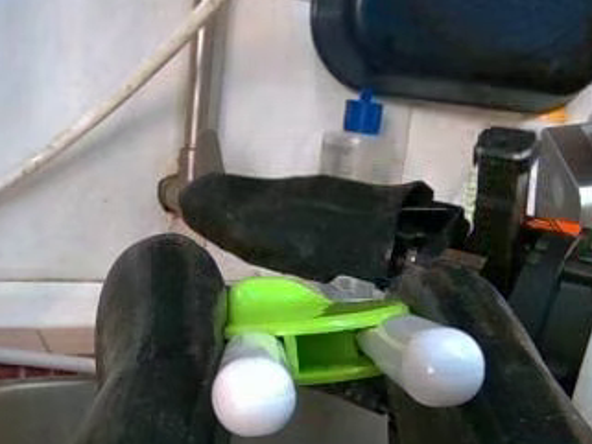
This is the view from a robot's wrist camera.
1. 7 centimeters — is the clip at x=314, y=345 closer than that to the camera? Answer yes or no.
No
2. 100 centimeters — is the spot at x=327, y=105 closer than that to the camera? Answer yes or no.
Yes
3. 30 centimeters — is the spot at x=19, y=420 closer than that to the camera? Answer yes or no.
No
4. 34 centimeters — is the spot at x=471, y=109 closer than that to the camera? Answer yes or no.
No
